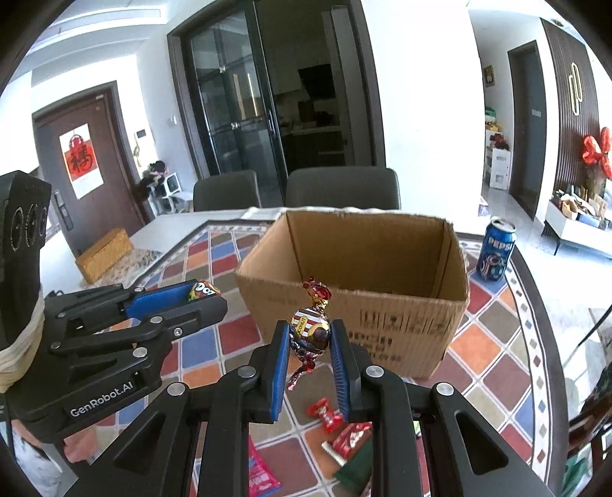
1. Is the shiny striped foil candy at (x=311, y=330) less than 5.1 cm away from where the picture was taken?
No.
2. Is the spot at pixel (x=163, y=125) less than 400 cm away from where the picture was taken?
Yes.
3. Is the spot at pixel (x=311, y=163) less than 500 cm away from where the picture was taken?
Yes.
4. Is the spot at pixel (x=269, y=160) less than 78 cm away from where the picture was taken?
No.
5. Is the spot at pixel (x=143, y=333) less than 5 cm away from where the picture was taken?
No.
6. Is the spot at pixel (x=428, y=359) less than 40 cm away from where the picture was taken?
Yes.
